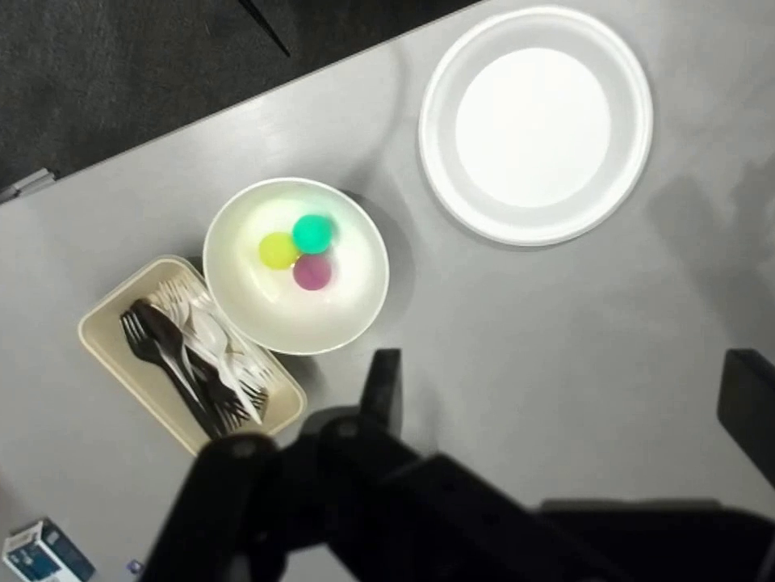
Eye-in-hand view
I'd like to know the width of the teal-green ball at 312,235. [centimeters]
about 4.0 centimeters

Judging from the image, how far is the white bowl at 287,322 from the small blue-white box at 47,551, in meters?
about 0.437 meters

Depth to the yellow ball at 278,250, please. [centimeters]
about 59.5 centimeters

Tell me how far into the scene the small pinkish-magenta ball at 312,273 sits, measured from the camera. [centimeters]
about 59.4 centimeters

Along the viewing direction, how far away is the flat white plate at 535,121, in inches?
about 23.0 inches

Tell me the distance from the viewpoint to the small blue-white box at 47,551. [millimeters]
about 715 millimeters

